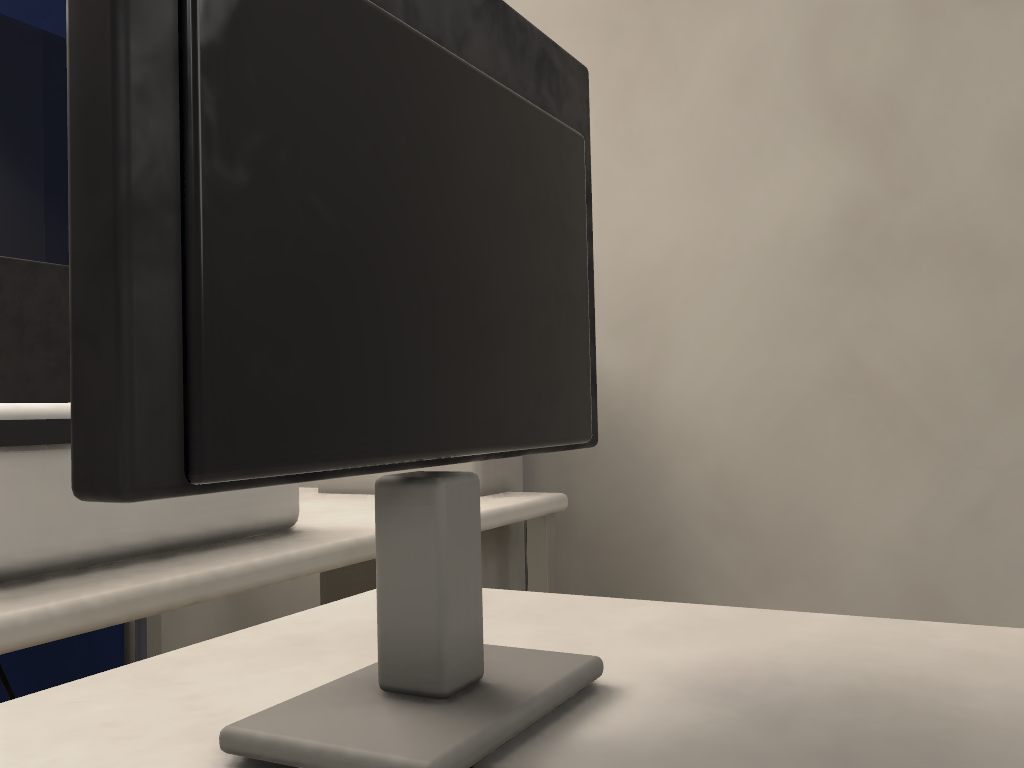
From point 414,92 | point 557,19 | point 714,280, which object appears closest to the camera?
point 414,92

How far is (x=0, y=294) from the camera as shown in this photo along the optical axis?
6.819 feet

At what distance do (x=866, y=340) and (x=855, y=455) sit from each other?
9.75 inches

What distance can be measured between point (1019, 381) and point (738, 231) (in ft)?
2.164

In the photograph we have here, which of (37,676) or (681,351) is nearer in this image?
(681,351)

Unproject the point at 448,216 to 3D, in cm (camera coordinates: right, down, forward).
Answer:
(-3.8, -10.0, 56.6)

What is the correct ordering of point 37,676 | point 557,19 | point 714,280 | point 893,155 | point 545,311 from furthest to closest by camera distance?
1. point 37,676
2. point 557,19
3. point 714,280
4. point 893,155
5. point 545,311

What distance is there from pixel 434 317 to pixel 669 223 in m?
1.762

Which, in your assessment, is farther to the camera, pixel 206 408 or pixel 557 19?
pixel 557 19

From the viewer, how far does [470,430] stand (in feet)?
1.906

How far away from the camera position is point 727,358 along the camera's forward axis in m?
2.158

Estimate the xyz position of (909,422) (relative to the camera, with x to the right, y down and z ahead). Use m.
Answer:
(0.833, 0.081, 1.980)

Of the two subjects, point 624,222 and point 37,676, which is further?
point 37,676

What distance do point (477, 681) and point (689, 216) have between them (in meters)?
1.776

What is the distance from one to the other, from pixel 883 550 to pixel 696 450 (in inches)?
17.78

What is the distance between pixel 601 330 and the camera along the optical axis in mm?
2301

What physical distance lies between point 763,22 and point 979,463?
107.1cm

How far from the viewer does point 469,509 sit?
1.885 ft

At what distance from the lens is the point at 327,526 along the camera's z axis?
1.582m

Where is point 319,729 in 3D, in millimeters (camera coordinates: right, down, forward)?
(-103, 184, 503)

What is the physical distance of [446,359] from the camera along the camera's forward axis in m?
0.558

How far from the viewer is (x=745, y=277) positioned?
2.142 meters

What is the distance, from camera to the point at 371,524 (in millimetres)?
1596
